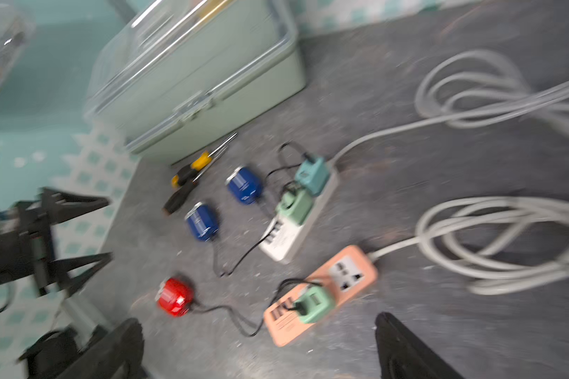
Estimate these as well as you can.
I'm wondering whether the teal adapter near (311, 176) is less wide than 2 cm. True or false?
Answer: false
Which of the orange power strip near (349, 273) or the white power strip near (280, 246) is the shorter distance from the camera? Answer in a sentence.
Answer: Comparing how far the orange power strip near (349, 273) and the white power strip near (280, 246) are from the camera, the nearer is the orange power strip.
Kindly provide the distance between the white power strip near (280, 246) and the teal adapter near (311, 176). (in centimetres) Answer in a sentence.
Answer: Taking depth into account, the white power strip near (280, 246) and the teal adapter near (311, 176) are 11.0 cm apart.
